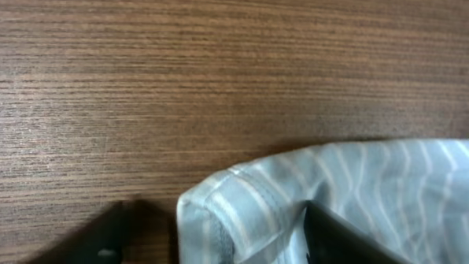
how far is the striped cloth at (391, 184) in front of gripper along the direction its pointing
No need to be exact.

~2 cm

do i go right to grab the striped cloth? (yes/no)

Yes

